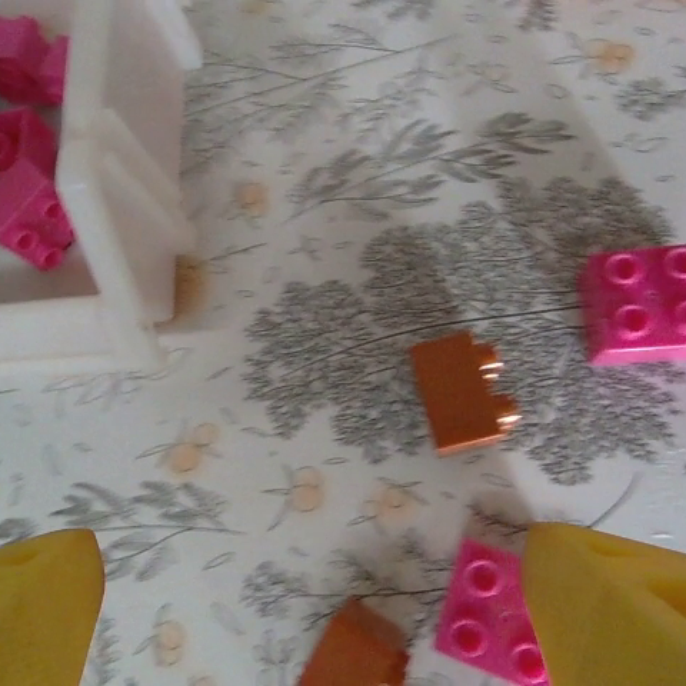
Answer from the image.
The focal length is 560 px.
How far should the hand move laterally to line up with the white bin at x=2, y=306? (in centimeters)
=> 10.1 left
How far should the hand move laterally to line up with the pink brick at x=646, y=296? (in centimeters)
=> 10.0 right
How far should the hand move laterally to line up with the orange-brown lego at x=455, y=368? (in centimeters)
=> 4.2 right
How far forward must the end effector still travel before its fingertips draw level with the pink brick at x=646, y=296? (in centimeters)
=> 8.3
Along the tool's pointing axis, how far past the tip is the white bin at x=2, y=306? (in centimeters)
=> 10.3
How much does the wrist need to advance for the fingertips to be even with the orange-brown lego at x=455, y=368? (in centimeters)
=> 7.2
